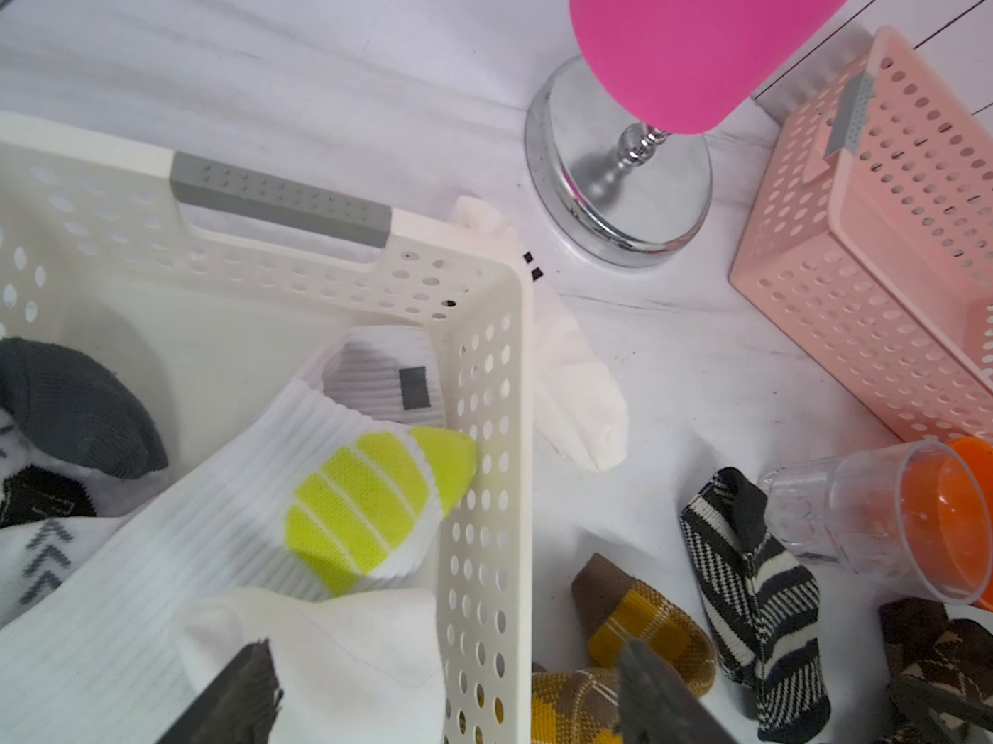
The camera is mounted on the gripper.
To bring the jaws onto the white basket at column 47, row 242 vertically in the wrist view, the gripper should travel 51 mm up.
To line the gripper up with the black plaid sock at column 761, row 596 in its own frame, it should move 195 mm right and 139 mm down.
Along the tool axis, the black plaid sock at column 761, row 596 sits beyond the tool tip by 136 mm.
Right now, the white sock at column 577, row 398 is 210 mm from the gripper tips.
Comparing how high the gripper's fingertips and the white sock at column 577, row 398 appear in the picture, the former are lower.
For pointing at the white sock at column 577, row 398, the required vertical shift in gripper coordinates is down.
